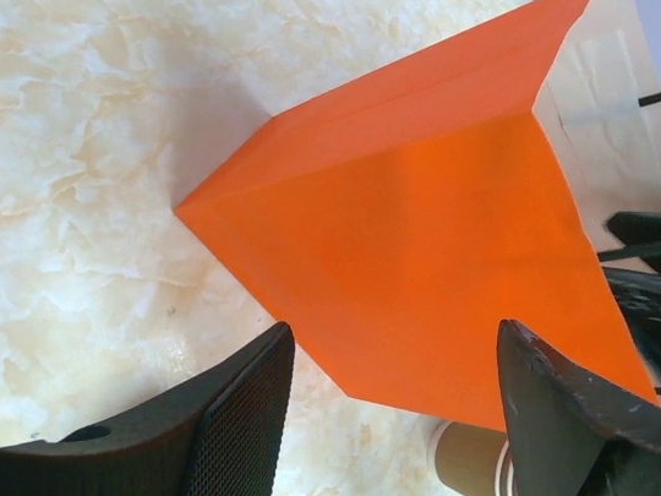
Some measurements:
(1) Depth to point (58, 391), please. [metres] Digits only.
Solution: 0.323
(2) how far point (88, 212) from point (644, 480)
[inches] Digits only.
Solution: 13.3
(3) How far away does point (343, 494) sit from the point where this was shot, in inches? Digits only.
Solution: 17.3
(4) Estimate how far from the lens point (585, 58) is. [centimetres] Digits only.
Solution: 23.9
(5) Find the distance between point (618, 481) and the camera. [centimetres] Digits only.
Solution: 6.4
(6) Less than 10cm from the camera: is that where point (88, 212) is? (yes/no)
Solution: No
